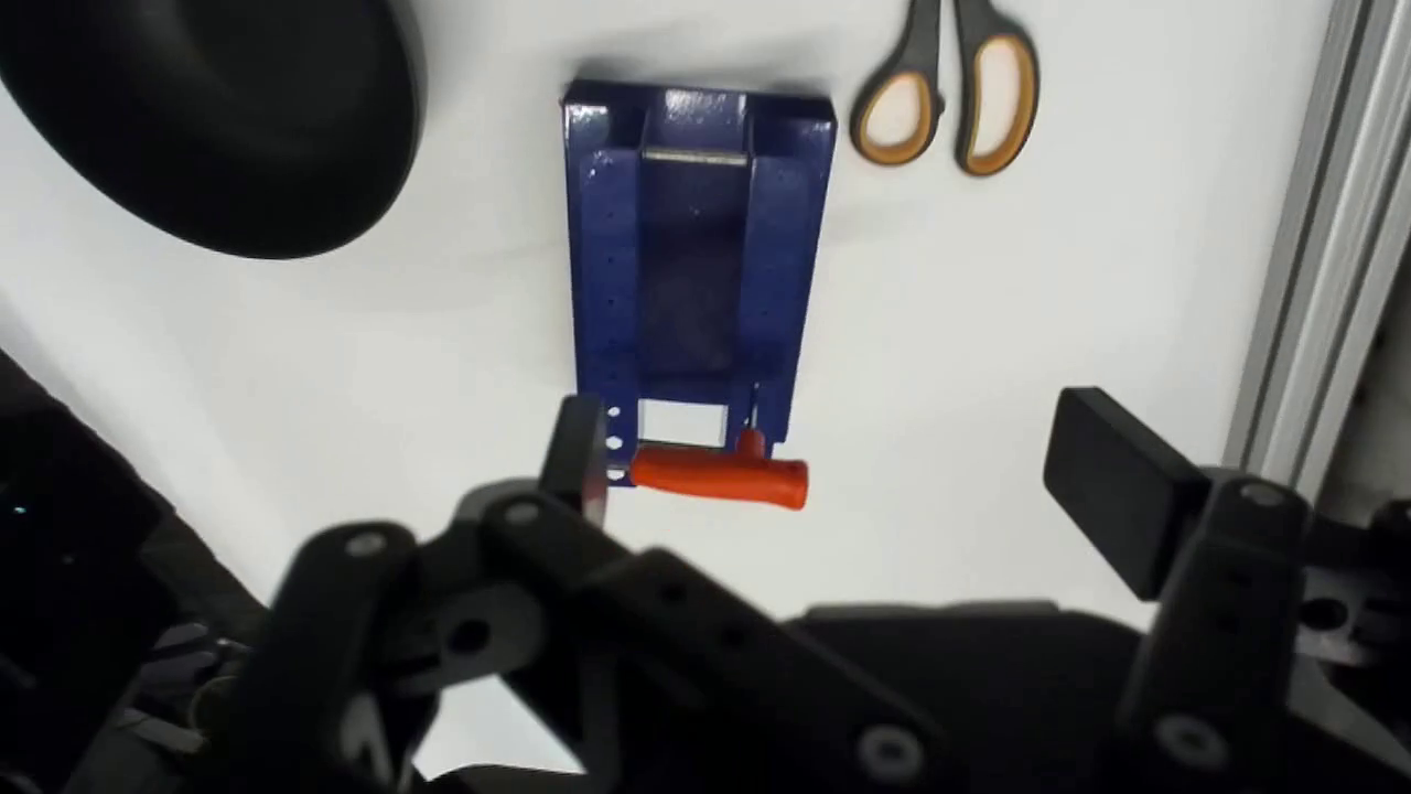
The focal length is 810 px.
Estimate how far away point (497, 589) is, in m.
0.104
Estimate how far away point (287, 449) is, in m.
0.542
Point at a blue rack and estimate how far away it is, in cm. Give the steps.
Location: (698, 163)
Edge pixels: (677, 400), (701, 90)
Span in pixels = sqrt((701 - 677)**2 + (400 - 90)**2) = 311 px
Real span ~ 16.3 cm
Distance = focal length * real span / span in pixels = 810 * 16.3 / 311 = 42.5 cm
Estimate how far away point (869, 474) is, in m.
0.542
